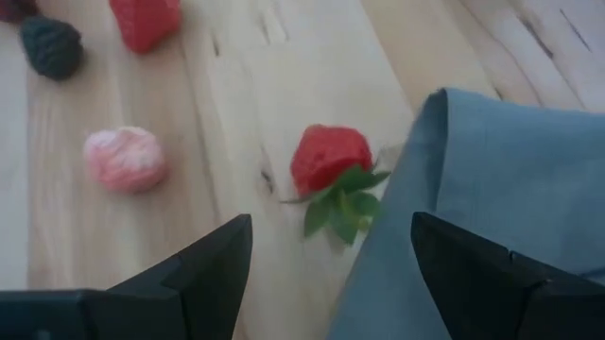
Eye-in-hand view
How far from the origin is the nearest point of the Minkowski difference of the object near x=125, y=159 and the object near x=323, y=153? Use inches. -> 2.0 inches
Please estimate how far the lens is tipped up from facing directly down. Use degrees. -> 19°
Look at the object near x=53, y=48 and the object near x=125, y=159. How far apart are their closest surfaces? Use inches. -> 2.1 inches
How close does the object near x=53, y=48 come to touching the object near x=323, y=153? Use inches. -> 4.6 inches
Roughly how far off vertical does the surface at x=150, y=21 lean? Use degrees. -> 29°
